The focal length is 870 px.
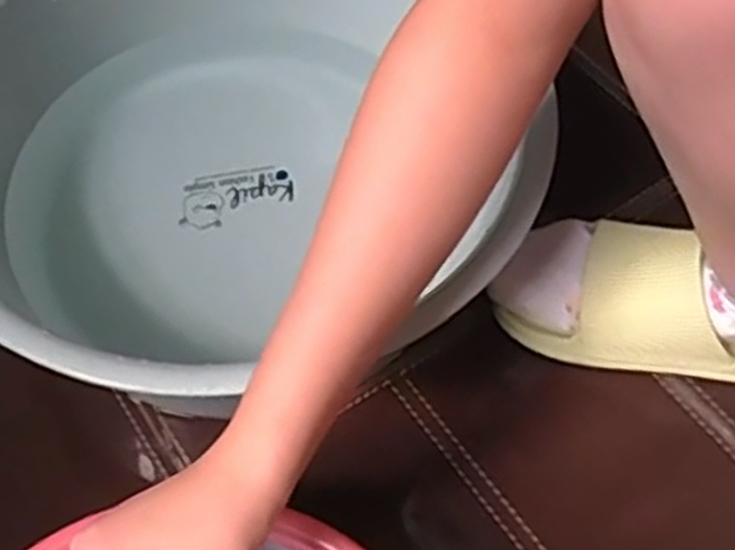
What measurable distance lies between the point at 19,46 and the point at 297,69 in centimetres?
20.9

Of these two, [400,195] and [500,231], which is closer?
[400,195]

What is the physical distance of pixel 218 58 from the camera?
67.2cm

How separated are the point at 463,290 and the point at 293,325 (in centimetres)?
12.4

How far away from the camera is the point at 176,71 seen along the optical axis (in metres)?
0.67

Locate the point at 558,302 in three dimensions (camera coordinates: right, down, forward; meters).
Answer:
(0.127, 0.019, 0.591)

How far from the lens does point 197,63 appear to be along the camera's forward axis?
0.67 meters

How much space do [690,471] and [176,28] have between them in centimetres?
52.9

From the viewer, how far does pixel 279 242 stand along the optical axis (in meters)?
0.62

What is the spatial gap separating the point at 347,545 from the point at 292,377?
0.12 metres

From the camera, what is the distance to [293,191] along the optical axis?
636 millimetres

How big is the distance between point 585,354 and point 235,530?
1.042 feet

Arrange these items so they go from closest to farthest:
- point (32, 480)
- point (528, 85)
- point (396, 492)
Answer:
point (528, 85) < point (32, 480) < point (396, 492)

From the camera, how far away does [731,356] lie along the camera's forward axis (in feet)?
1.89

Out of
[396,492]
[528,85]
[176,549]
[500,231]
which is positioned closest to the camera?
[176,549]

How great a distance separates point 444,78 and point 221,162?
0.33 metres

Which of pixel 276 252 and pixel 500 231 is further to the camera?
pixel 276 252

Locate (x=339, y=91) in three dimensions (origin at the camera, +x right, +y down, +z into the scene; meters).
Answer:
(-0.022, -0.142, 0.671)

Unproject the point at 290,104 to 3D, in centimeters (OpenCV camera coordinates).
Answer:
(-6.0, -13.2, 67.0)

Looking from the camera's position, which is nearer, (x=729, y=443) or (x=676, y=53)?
(x=676, y=53)

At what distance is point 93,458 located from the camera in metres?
0.74

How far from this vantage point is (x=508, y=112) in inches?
14.59

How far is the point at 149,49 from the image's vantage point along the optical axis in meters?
0.66
